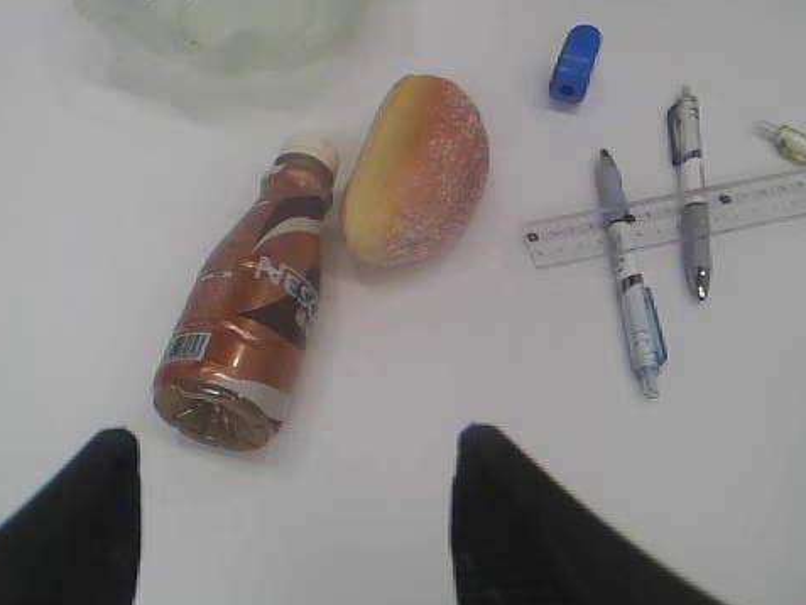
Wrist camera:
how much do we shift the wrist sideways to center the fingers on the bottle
0.6 in to the left

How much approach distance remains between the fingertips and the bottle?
8.7 in

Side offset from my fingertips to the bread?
2.4 in to the right

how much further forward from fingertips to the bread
11.0 in

